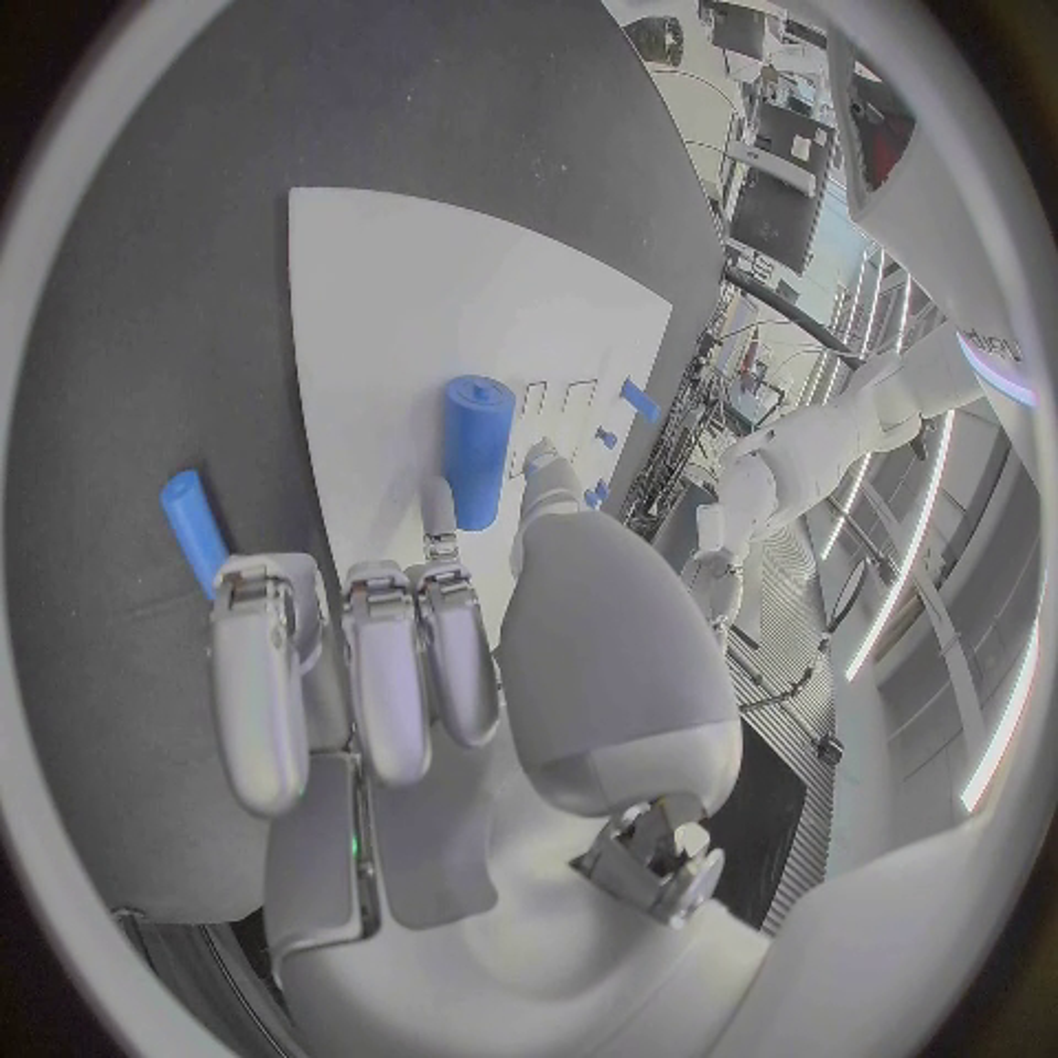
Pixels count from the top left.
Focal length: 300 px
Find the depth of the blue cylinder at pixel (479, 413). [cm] approximately 12.0 centimeters
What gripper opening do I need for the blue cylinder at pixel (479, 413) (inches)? approximately 1.1 inches
